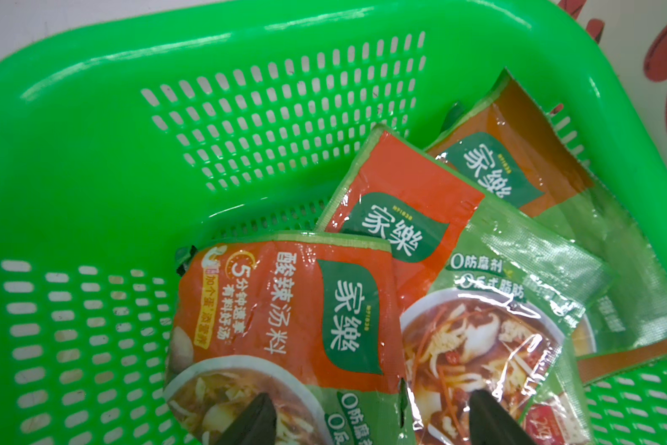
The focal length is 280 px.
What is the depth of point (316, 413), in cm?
12.1
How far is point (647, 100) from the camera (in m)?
0.129
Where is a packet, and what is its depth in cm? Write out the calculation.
Pixel: (286, 315)
Opposite edges: (164, 390), (402, 361)
Span in the image = √((402 − 164)² + (390 − 361)²) = 240 px
Real span ≈ 11.3 cm
Distance from the camera = focal length × real span / span in the image = 280 × 11.3 / 240 = 13.2 cm
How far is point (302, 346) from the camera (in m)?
0.124
